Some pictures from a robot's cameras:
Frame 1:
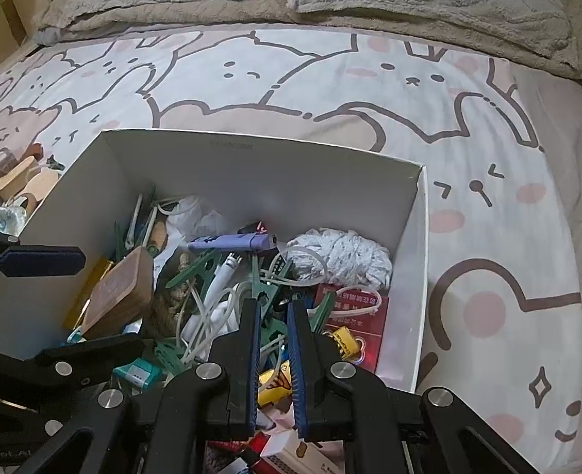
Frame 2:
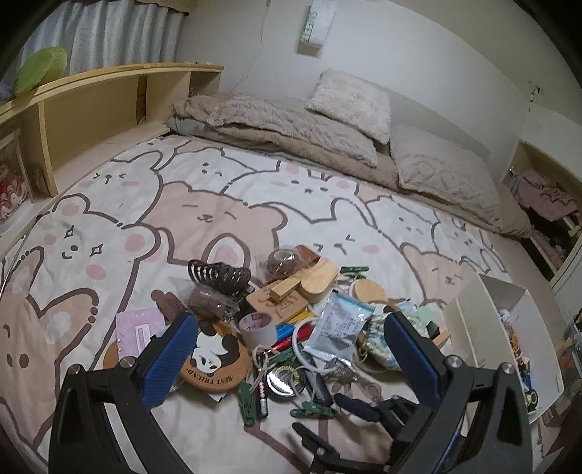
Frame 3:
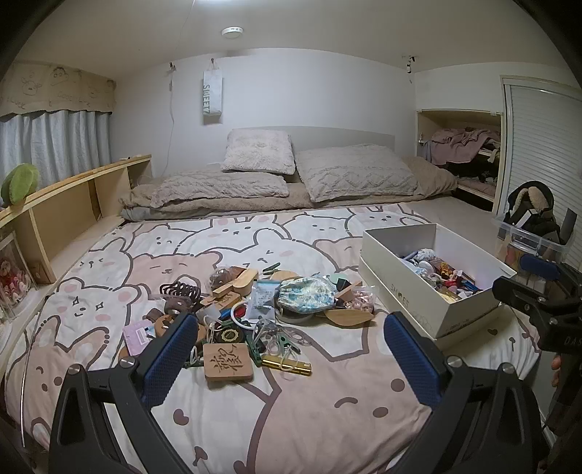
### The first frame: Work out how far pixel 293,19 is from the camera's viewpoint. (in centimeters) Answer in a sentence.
The depth is 61.6 cm.

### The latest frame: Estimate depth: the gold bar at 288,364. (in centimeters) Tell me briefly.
Depth: 32.3 cm.

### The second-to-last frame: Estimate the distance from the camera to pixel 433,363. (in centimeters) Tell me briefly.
About 6.5 cm.

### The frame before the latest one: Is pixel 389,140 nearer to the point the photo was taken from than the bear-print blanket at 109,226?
no

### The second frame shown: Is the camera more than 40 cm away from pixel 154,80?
yes

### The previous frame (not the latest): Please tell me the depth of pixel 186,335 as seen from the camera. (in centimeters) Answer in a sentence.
It's 9.7 cm away.

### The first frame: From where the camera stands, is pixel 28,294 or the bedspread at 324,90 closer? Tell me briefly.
Should be pixel 28,294.

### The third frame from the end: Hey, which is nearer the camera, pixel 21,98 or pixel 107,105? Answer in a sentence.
Pixel 107,105 is closer to the camera.

